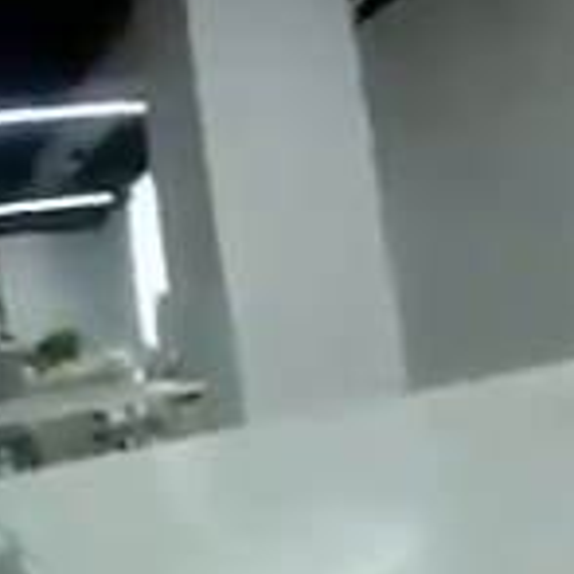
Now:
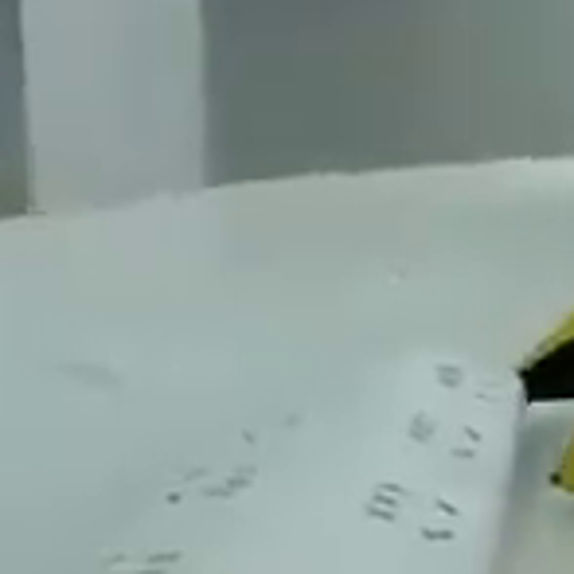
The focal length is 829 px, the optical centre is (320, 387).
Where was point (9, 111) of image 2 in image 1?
[217, 331]
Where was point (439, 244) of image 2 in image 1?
[501, 434]
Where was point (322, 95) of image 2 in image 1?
[508, 293]
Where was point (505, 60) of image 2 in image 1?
out of view
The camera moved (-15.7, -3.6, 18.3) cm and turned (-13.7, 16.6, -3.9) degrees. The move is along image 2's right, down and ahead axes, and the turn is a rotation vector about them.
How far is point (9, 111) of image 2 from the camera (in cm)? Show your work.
In image 1: (217, 331)
Lens distortion: too large to triangulate
Depth ≈ 254.4 cm
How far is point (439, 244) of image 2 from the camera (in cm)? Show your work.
In image 1: (501, 434)
Lens distortion: small
Corrected for the turn = (501, 434) rotated by (13.7, -16.6, 3.9) degrees = (261, 238)
Parallax in x = 261 - 439 = -178 px
Pixels from centre = 261 - 320 = -59 px
Depth = (focal length × move right - pixels from centre × move ahead) / parallax = (829 × (-15.7) - (-59) × 18.3) / (-178) = (-13015.3 - (-1079.7)) / (-178) = -11935.6 / (-178) = 67.1 cm
